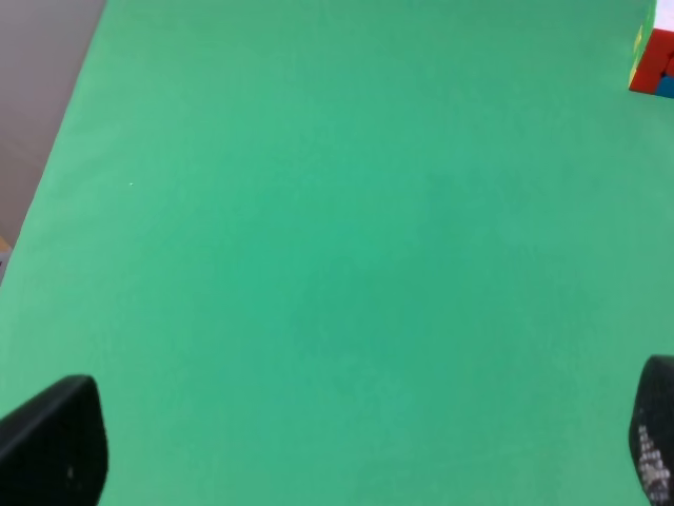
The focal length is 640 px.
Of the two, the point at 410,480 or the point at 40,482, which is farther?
the point at 410,480

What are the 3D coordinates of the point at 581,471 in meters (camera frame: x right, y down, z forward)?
(0.125, 0.113, 0.329)

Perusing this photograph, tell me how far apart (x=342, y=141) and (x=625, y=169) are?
19.2 cm

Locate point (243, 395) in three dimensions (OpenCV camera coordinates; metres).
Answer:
(-0.052, 0.082, 0.361)

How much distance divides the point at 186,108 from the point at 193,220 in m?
0.107

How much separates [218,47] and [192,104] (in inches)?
2.57

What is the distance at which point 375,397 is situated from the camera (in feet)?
1.167

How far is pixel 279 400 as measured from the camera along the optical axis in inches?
14.10

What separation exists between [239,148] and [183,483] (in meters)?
0.232

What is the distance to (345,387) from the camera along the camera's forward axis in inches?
14.17

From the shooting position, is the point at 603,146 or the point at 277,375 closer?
the point at 277,375

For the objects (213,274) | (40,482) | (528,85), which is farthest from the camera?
(528,85)

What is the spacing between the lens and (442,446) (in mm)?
339

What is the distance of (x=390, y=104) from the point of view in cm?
47.8

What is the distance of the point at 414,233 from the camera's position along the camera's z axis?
414mm

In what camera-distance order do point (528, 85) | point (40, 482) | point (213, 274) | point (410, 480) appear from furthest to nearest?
point (528, 85), point (213, 274), point (410, 480), point (40, 482)

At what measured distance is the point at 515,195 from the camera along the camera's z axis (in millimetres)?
426

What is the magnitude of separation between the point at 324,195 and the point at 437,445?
7.09 inches

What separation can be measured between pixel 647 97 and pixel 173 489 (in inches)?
16.09

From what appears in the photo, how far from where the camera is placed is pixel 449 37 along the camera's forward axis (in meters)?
0.516

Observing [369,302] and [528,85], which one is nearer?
[369,302]

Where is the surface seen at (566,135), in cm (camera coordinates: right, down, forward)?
(16.1, -8.0, 45.2)

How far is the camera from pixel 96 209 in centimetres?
44.0
